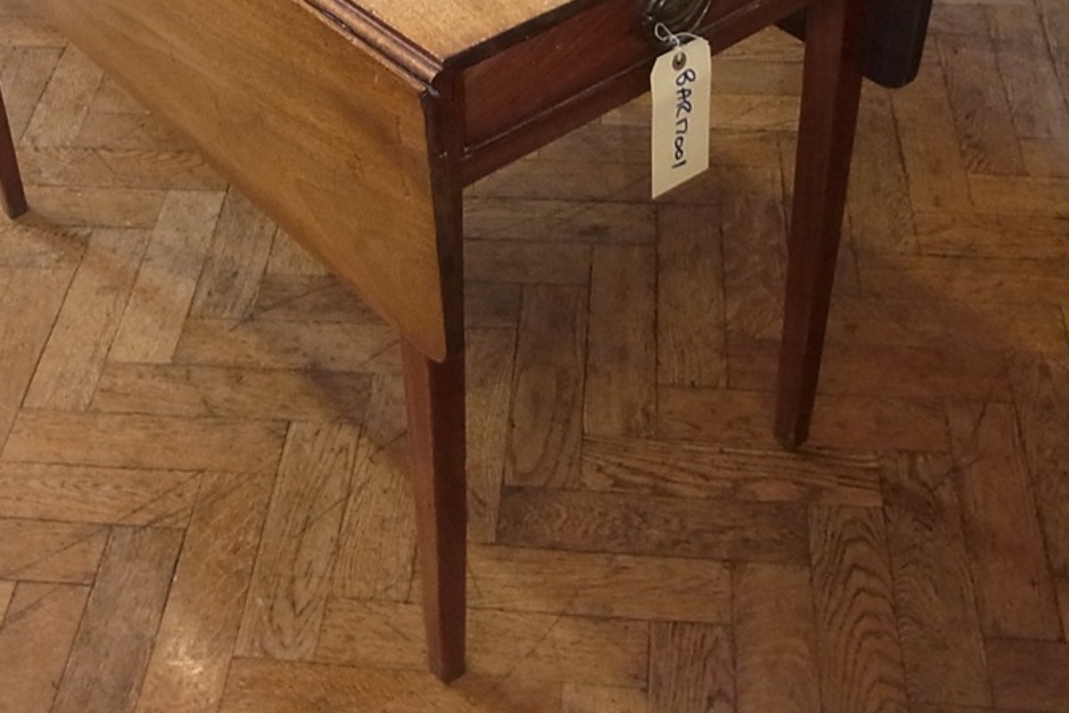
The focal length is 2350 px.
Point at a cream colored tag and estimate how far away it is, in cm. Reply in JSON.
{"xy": [680, 113], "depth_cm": 183.2}
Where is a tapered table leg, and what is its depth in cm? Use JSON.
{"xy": [827, 159], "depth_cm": 205.1}
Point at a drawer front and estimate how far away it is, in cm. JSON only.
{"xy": [624, 38], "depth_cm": 177.2}
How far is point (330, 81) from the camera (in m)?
1.743
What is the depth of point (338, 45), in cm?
171.1
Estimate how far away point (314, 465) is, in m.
2.320
